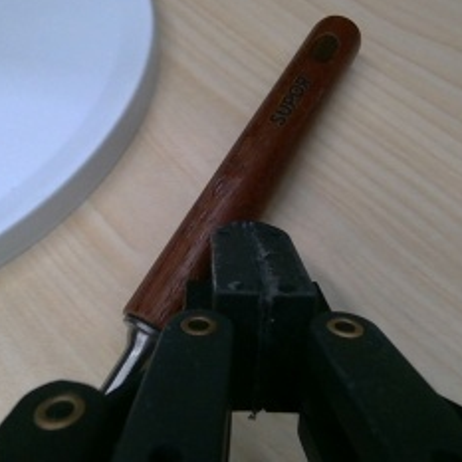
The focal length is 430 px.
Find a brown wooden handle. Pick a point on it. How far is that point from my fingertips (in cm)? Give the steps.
Where the fingertips would meet: at (237, 249), depth ≈ 11.2 cm
Brown wooden handle: at (236, 191), depth ≈ 10.1 cm
Ahead = object depth − fingertip depth = 10.1 − 11.2 = -1.1 cm
Right of the fingertips ≈ -0.1 cm
Down from the fingertips ≈ -1.4 cm
Distance = √(ahead² + right² + down²) = √((-1.1)² + (-0.1)² + (-1.4)²) = 1.8 cm
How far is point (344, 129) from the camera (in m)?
0.145
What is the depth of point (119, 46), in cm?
15.4
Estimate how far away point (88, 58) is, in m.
0.153
